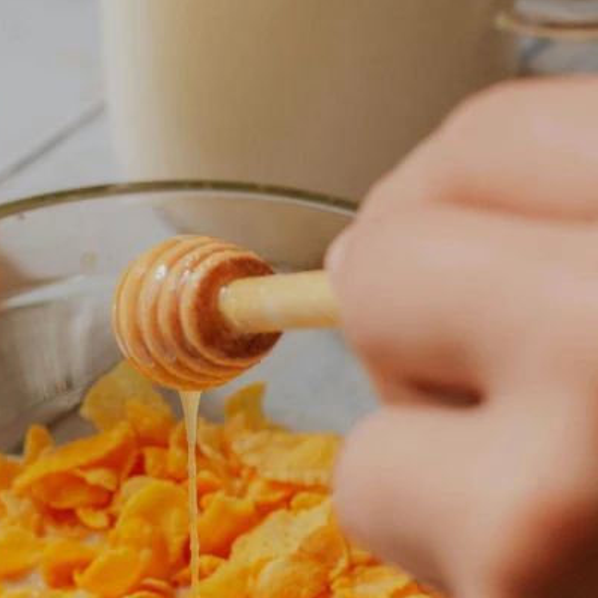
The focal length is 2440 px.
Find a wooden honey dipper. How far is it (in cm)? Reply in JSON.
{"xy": [211, 311], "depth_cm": 40.6}
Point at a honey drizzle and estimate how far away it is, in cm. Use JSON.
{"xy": [192, 503], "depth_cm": 51.1}
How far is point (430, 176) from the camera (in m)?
0.35
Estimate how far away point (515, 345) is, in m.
0.31
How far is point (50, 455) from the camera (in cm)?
55.9
